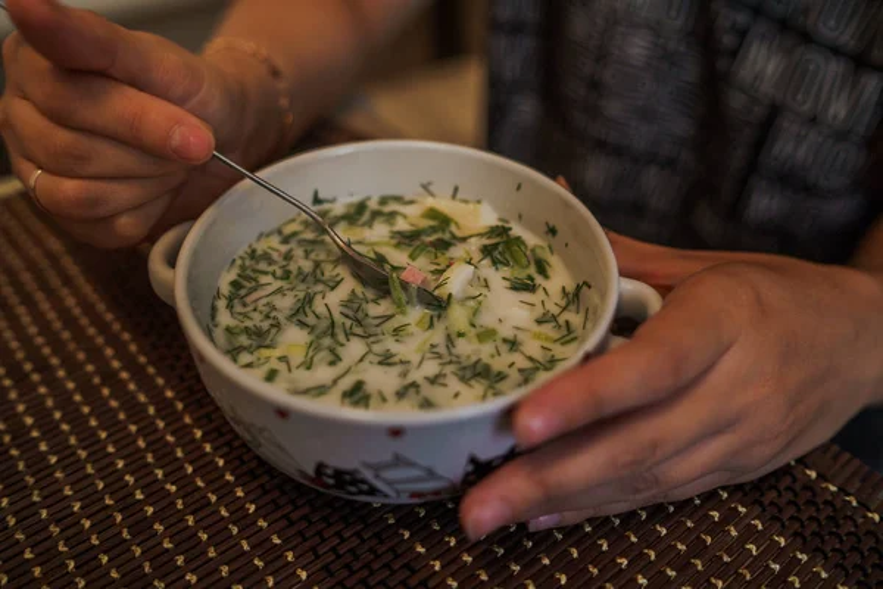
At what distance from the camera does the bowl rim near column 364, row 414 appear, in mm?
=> 338
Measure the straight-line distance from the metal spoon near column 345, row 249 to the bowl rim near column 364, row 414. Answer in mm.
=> 114
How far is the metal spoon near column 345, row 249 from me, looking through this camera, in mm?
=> 438
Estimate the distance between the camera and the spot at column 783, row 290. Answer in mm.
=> 395
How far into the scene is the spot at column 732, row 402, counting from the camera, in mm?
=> 377
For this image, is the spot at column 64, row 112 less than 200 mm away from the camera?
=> Nope.
